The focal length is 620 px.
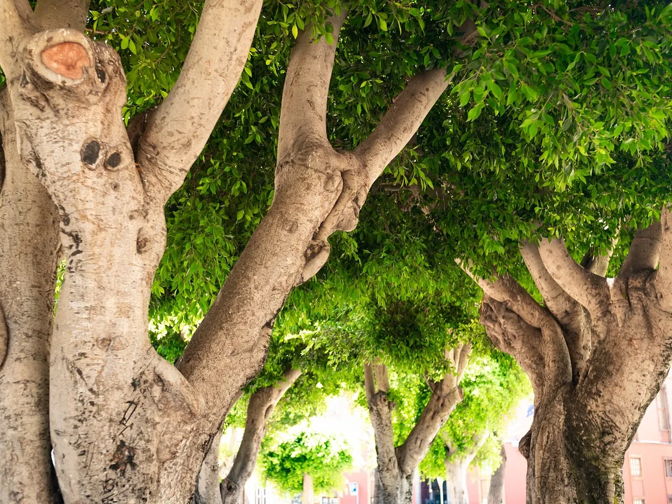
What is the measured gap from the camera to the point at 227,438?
33.0 meters

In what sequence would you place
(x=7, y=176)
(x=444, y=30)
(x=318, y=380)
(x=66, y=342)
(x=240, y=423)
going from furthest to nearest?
(x=240, y=423) > (x=318, y=380) > (x=444, y=30) > (x=7, y=176) > (x=66, y=342)

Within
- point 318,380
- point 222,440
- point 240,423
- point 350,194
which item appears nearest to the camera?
point 350,194

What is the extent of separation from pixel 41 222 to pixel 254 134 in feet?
9.20

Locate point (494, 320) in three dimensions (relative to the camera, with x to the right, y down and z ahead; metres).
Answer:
(2.33, 1.01, 9.13)

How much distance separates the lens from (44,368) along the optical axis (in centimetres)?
337

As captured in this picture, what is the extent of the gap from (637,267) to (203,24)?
6.12m

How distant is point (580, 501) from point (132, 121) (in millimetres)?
6323

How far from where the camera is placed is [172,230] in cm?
640

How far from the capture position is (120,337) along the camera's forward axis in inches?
123

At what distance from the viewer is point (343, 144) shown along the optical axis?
6914 mm

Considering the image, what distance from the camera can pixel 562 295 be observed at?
859 cm

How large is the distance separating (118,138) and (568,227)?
5817 millimetres

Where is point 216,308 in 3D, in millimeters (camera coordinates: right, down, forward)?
(-715, 342, 3725)

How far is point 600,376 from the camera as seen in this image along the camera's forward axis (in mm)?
7239

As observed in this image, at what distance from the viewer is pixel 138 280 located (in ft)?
10.6

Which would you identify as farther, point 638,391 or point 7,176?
point 638,391

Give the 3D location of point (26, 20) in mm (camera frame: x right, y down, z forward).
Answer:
(-1728, -1292, 3456)

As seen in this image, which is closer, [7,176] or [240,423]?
[7,176]

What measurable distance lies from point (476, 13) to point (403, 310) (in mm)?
9080

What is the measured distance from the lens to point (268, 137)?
6.82 meters

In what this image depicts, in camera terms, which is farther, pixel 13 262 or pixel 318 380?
pixel 318 380

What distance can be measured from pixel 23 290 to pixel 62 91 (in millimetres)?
1199
